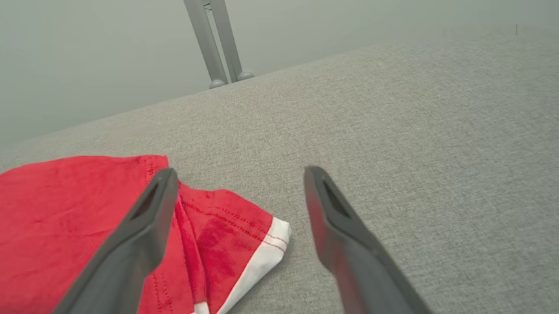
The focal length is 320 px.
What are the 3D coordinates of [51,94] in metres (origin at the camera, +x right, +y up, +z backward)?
(-0.527, 0.145, -0.669)

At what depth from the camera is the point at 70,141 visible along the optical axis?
36.9 cm

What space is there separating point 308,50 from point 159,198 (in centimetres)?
69.3

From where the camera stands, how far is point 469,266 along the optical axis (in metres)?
0.187

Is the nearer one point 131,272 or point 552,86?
point 131,272

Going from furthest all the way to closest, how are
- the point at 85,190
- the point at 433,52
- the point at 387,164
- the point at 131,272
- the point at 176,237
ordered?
the point at 433,52, the point at 387,164, the point at 85,190, the point at 176,237, the point at 131,272

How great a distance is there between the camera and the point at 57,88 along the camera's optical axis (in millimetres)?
663

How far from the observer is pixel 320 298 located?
182 mm

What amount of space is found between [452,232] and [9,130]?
92.5 cm

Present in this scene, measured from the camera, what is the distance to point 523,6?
0.728 m

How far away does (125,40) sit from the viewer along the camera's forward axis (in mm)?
633

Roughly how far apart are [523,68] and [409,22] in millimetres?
446

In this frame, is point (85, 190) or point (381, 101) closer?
point (85, 190)

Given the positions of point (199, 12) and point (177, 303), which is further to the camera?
point (199, 12)

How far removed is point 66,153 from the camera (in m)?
0.343

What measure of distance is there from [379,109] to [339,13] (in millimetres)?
463

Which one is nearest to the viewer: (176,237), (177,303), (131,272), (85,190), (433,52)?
(131,272)

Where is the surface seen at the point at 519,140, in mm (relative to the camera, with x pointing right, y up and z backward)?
(169, 12, -251)

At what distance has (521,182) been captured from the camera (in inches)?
8.78

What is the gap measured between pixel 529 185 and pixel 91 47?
73.1 centimetres

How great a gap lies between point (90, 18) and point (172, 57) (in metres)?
0.182

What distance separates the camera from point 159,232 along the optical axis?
8.2 cm

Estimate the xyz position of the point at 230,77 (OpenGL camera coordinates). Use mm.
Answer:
(-112, 186, -739)
